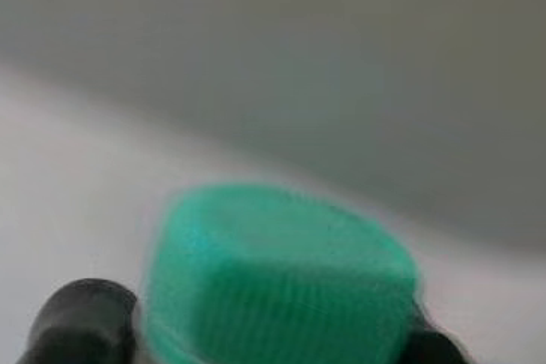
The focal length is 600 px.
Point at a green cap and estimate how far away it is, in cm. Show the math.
Location: (282, 295)
Edges: (149, 262), (401, 346)
Apparent span = sqrt((401 - 149)**2 + (346 - 262)**2) = 266 px
Real span ~ 3.1 cm
Depth = focal length * real span / apparent span = 600 * 3.1 / 266 = 7.0 cm
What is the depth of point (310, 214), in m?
0.077
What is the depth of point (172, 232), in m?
0.071
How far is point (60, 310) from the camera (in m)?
0.079
